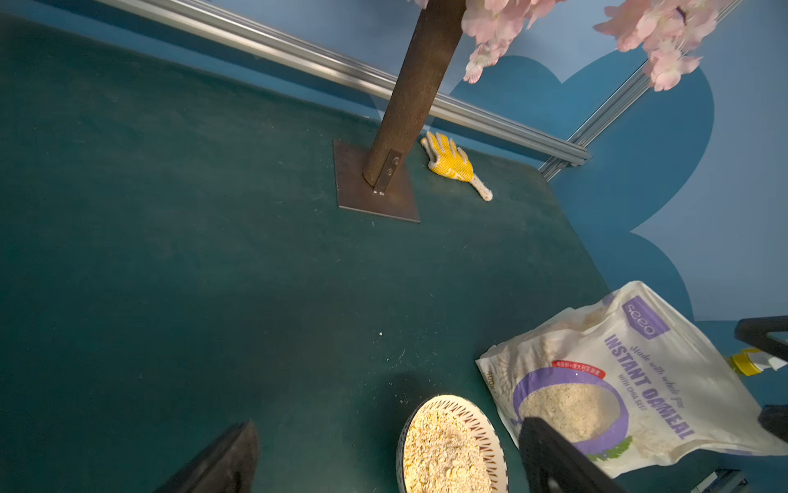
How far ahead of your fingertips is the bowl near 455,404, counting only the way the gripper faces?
about 12.9 cm
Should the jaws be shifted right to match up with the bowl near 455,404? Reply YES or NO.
YES
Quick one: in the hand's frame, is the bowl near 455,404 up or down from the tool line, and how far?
down 15.4 cm
